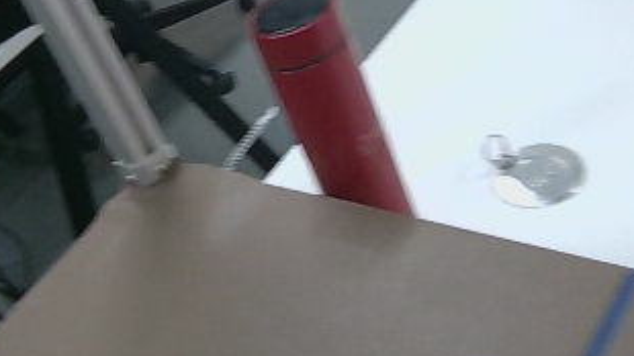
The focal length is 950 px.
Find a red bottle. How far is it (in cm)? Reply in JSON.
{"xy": [334, 99], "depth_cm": 61.7}
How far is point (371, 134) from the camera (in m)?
0.642
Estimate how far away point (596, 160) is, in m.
0.689
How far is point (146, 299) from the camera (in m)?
0.664
